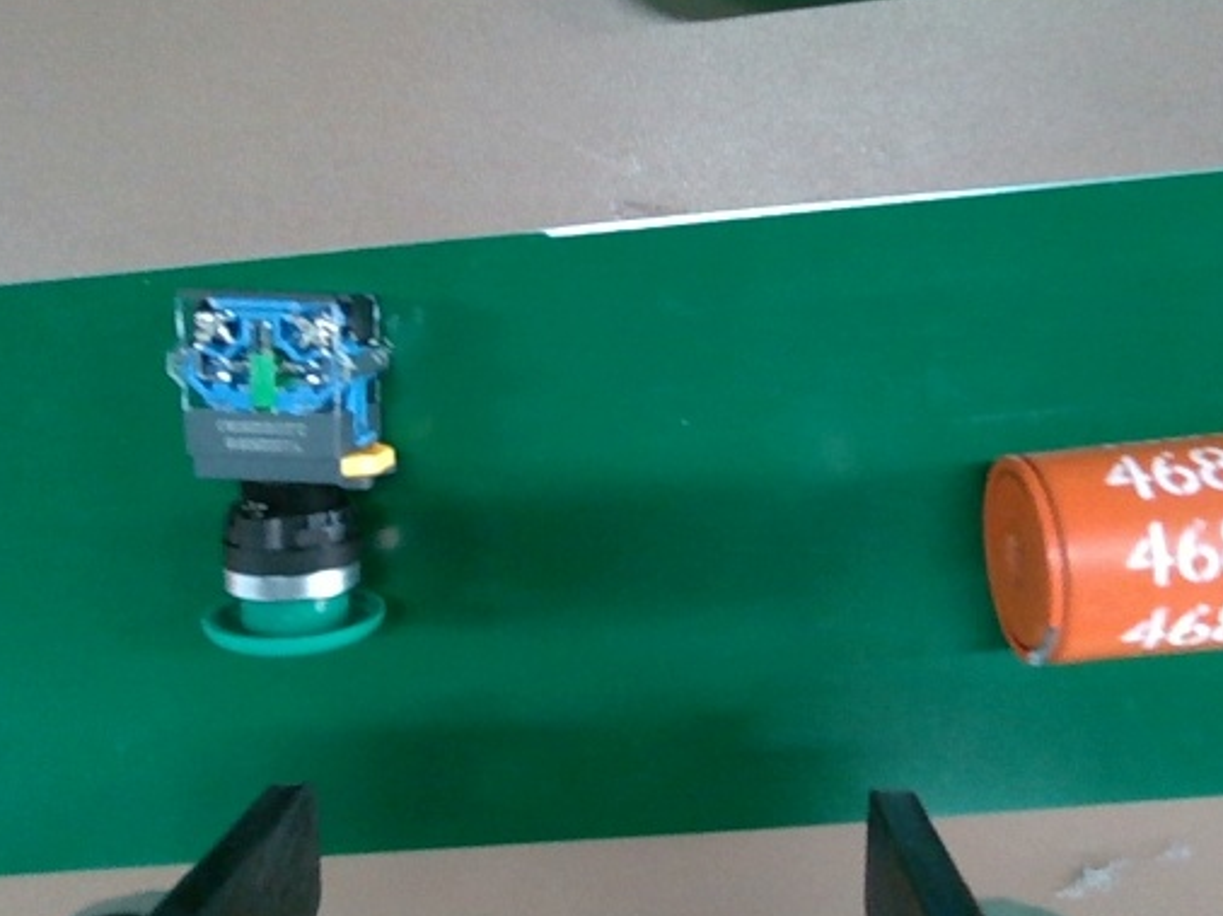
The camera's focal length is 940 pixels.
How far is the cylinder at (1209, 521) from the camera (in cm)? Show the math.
True size ~ 4.2 cm
Opposite edges: (1201, 435), (1221, 647)
Size in the image = sqrt((1221 - 1201)**2 + (647 - 435)**2) = 213 px
Distance from the camera = focal length * true size / size in the image = 940 * 4.2 / 213 = 18.5 cm
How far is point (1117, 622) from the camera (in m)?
0.180
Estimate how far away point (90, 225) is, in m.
0.286
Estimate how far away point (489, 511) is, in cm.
22.1
